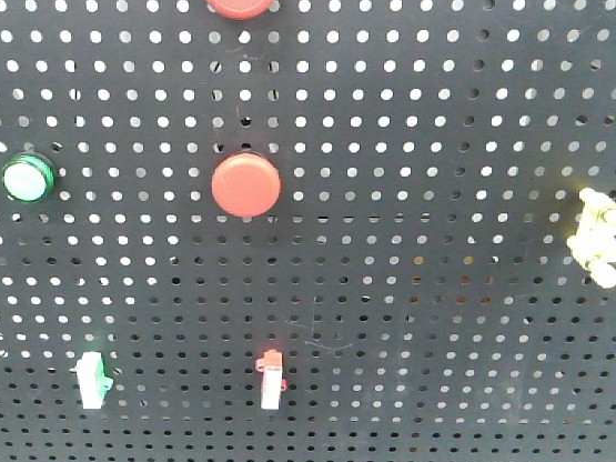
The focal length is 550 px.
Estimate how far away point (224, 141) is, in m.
0.318
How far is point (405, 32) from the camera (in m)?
0.292
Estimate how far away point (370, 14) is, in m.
0.287
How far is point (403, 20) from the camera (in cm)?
29.0
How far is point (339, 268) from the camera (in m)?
0.356
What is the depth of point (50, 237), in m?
0.347
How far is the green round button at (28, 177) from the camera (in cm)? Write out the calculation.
Opposite edges: (28, 152), (28, 202)
True span ≈ 2.9 cm
Span in the image = 202 - 152 = 50 px
Distance from the camera = focal length * true span / span in the image = 550 * 2.9 / 50 = 31.9 cm
